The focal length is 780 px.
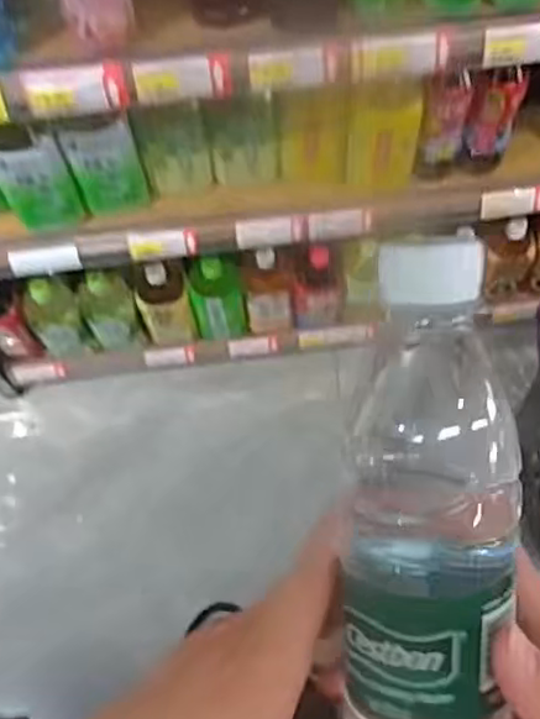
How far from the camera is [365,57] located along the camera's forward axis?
2.816 ft

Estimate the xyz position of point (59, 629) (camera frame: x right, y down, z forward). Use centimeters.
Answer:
(-40.6, 52.2, 147.7)

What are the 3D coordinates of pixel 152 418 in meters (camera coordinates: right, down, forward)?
(-0.226, 0.118, 1.530)

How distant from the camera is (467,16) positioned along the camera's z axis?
842 millimetres

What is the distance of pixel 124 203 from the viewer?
1105 millimetres

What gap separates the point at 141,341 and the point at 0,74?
0.65 m

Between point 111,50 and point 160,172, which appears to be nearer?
point 111,50

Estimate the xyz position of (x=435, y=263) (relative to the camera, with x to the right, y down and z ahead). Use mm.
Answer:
(280, -156, 1346)

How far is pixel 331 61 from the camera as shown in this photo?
0.86 metres

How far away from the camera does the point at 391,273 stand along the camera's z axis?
1352mm

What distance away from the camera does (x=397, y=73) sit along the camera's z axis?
34.33 inches

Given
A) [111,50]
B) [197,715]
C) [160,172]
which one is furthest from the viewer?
[160,172]

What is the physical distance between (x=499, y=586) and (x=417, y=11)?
2.405ft

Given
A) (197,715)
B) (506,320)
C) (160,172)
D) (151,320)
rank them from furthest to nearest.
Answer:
(506,320) > (151,320) > (160,172) > (197,715)

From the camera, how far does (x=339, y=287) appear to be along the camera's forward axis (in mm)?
1366

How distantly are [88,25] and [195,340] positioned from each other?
2.259 feet

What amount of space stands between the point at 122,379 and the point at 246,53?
30.97 inches

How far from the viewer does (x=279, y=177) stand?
3.690 ft

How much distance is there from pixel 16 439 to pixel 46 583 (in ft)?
0.94

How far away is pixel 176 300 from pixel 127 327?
0.10 metres

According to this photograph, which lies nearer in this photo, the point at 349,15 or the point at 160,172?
the point at 349,15

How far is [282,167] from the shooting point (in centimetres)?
110.7

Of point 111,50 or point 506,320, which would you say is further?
point 506,320
